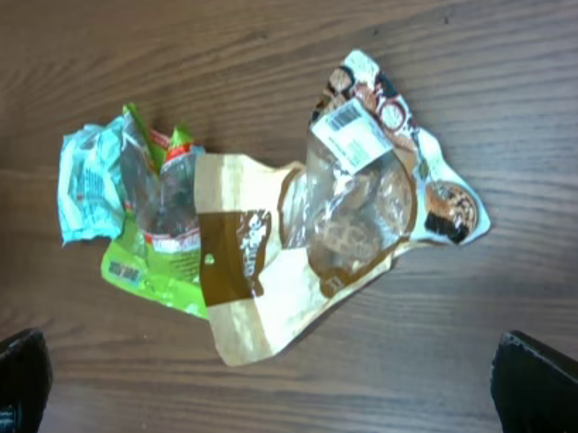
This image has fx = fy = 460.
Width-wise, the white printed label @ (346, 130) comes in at 3.6 centimetres.
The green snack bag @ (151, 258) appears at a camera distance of 39.0 centimetres.
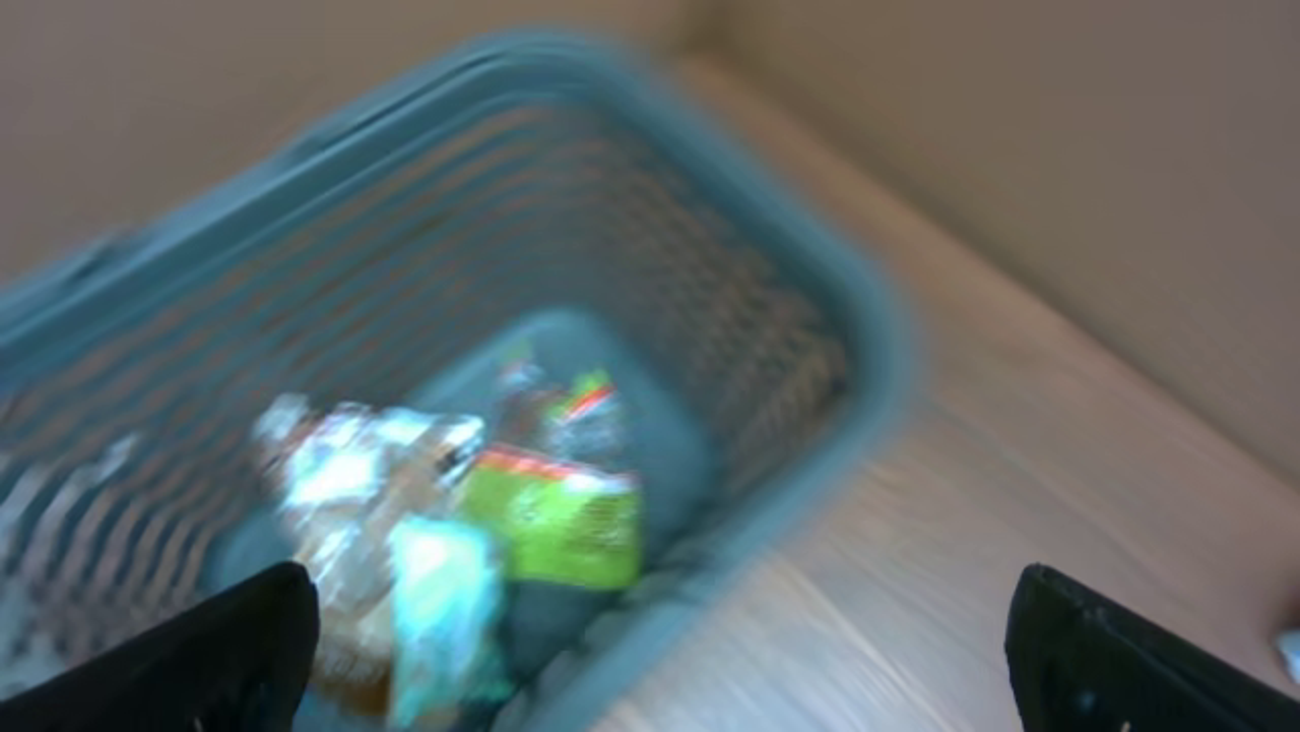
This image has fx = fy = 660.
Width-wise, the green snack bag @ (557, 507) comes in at 9.0 centimetres.
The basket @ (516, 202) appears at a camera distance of 44.0 centimetres.
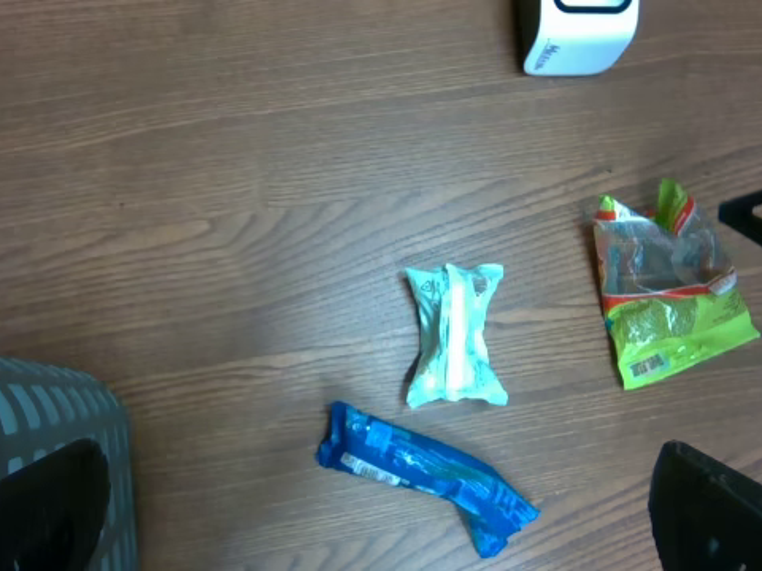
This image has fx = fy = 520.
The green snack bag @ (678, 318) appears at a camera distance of 44.7 centimetres.
